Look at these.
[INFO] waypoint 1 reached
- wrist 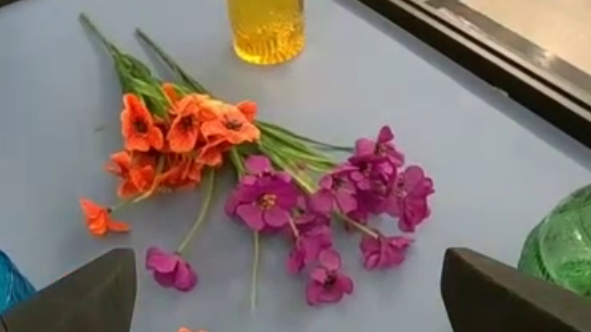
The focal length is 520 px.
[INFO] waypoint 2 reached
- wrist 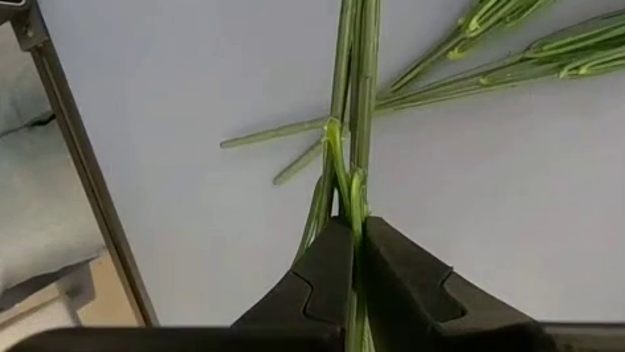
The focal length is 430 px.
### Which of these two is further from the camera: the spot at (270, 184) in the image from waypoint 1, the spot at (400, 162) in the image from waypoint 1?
spot at (400, 162) in the image from waypoint 1

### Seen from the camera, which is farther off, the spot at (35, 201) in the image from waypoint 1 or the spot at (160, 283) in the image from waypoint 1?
spot at (35, 201) in the image from waypoint 1

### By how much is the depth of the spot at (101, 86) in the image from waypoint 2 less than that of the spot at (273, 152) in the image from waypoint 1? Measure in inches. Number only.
2.4

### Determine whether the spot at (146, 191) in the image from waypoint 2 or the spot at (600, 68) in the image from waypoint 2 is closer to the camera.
spot at (600, 68) in the image from waypoint 2

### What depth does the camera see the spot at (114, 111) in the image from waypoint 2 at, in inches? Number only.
11.3

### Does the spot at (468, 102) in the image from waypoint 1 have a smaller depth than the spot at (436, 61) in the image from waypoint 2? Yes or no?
No

